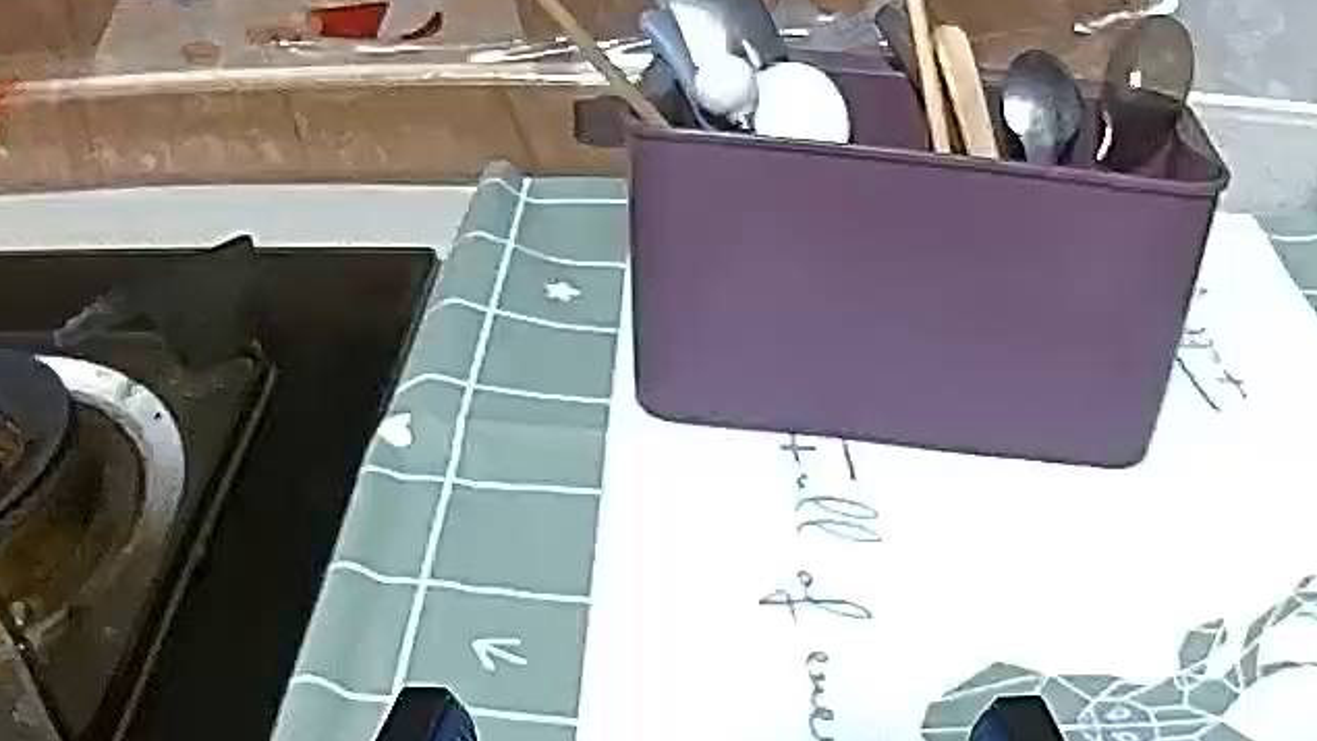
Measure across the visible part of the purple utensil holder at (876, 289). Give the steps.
True span ≈ 18.0 cm
Edge pixels: (632, 229), (1191, 289)
Apparent span = √((1191 − 632)² + (289 − 229)²) = 562 px
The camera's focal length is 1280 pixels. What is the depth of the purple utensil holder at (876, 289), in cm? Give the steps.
Depth = focal length × true span ÷ apparent span = 1280 × 18.0 ÷ 562 = 41.0 cm
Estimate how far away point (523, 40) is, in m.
0.566
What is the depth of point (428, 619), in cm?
35.4
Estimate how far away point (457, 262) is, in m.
0.512
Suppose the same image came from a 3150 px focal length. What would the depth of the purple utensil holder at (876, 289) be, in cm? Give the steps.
Depth = focal length × true span ÷ apparent span = 3150 × 18.0 ÷ 562 = 100.9 cm
